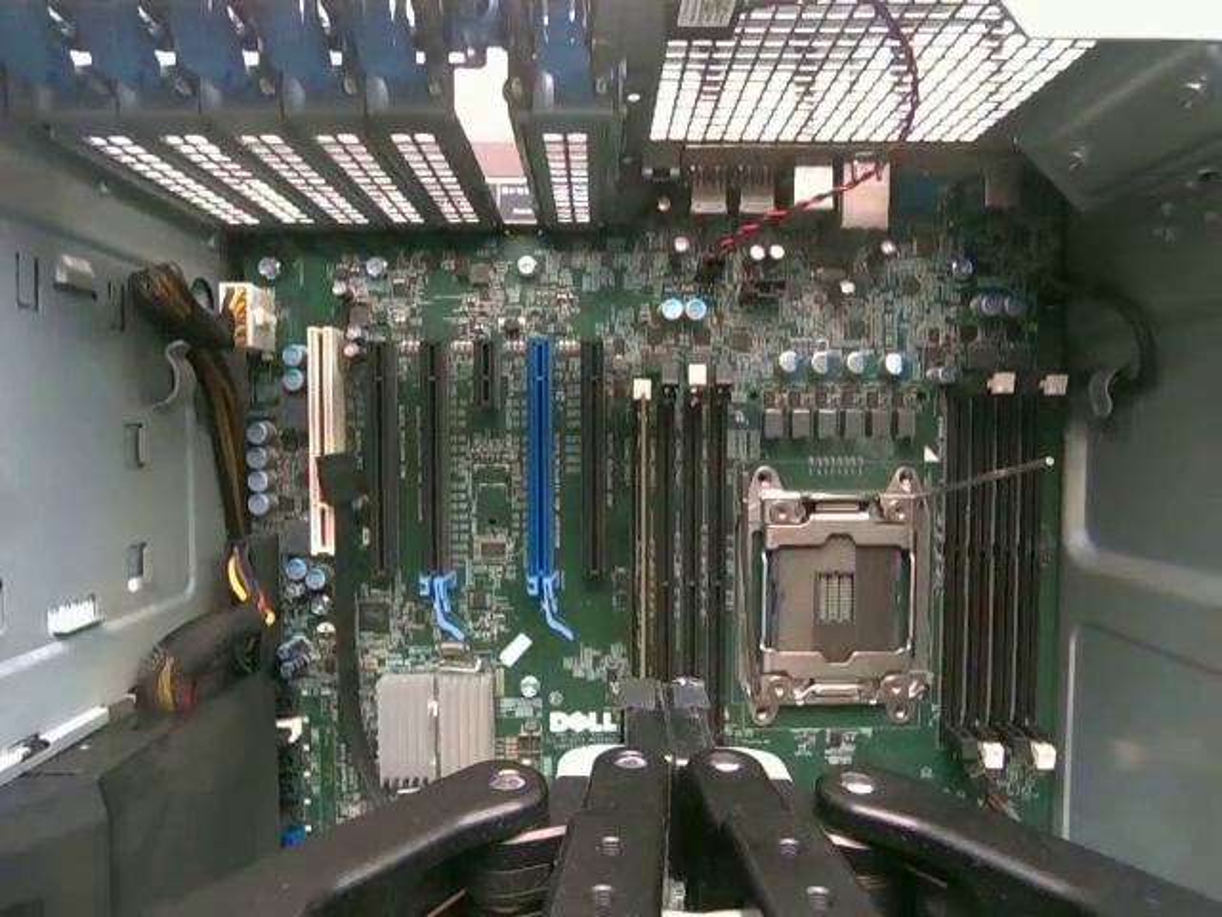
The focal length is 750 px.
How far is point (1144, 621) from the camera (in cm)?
26.2
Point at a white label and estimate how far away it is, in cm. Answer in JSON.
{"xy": [596, 725], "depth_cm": 30.6}
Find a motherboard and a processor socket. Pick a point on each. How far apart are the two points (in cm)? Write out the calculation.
Motherboard: at (663, 453), depth ≈ 30.1 cm
Processor socket: at (833, 564), depth ≈ 30.2 cm
Gap across the image ≈ 8.2 cm
Depth gap = 30.2 − 30.1 = 0.1 cm
Distance = √(gap across the image² + depth gap²) = √(8.2² + 0.1²) = 8.2 cm
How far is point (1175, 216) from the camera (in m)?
0.242
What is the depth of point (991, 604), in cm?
30.6
